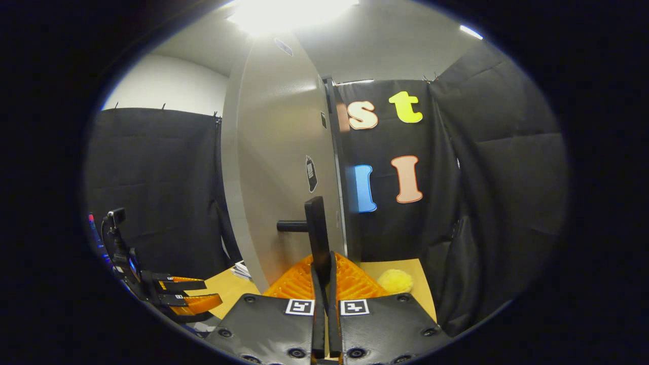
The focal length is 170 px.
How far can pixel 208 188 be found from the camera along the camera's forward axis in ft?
3.50

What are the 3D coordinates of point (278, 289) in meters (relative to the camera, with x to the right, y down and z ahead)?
(-0.029, 0.073, 0.079)

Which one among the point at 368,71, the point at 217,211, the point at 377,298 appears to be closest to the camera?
the point at 377,298

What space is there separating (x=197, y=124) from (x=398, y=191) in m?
1.68

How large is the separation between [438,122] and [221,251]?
1.88 metres

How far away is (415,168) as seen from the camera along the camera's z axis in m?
0.81

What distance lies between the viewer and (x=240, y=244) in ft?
0.30

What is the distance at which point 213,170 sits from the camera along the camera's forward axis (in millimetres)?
1124

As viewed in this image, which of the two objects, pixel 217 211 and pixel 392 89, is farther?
pixel 217 211

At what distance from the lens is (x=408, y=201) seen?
824 millimetres

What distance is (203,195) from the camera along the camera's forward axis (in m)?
1.02

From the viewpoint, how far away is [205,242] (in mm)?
933

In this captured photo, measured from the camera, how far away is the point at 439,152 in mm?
764

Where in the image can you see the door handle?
(317, 238)

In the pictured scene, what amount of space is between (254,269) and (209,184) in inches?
52.51

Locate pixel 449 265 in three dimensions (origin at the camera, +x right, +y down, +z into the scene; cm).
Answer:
(80.7, 58.3, 70.3)
